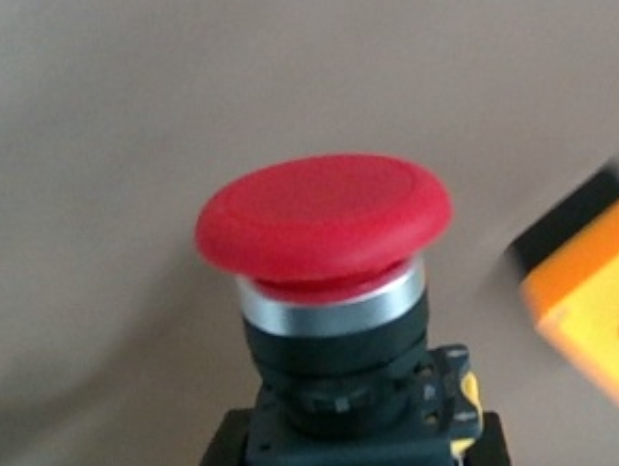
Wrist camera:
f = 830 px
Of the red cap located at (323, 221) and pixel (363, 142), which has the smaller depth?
Going with the red cap located at (323, 221).
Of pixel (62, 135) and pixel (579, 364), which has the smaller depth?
Going with pixel (62, 135).
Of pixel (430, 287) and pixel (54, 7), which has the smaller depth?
Going with pixel (54, 7).
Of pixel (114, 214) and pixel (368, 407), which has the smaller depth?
Going with pixel (368, 407).
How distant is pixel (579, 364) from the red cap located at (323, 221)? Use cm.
I get 39.1 cm.
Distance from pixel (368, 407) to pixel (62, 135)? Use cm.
Roughly 29.3 cm in a straight line.
